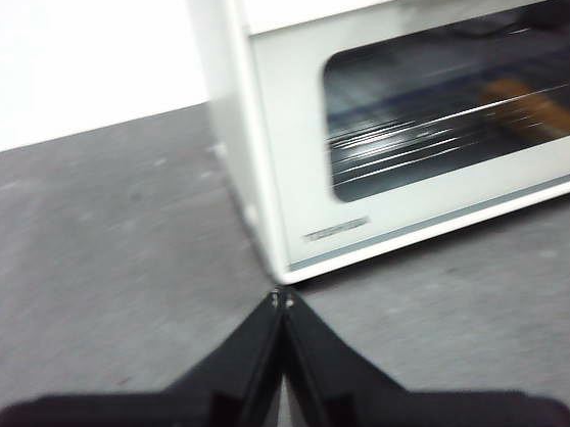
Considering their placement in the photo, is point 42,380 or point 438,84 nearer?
point 438,84

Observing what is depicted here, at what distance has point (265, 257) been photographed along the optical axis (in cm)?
32.1

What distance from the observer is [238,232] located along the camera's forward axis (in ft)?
1.277

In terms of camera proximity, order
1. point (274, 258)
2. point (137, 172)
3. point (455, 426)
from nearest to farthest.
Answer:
1. point (455, 426)
2. point (274, 258)
3. point (137, 172)

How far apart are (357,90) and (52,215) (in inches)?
14.19

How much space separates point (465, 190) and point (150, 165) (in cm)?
36.6

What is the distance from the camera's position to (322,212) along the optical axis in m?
0.275

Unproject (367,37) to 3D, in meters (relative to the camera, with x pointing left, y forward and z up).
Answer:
(-0.041, 0.230, 0.087)

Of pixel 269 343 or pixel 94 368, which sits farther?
pixel 94 368

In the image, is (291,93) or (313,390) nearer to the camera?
(313,390)

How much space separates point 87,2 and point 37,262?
0.387 m

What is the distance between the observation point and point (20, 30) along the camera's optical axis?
60.3cm

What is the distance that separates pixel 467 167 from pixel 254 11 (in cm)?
16.3

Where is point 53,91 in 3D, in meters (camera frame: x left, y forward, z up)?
(0.323, 0.648, 0.171)

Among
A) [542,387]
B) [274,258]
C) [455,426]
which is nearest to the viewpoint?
[455,426]

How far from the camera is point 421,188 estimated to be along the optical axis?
0.944 ft

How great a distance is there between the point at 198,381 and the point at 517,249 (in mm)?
292

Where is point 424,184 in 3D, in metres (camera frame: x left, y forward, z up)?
(-0.086, 0.287, 0.018)

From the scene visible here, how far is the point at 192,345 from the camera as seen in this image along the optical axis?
288mm

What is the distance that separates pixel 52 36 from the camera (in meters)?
0.617

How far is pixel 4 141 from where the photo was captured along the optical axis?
65.9 centimetres

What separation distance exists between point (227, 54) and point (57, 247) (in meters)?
0.275

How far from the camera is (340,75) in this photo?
0.776 ft
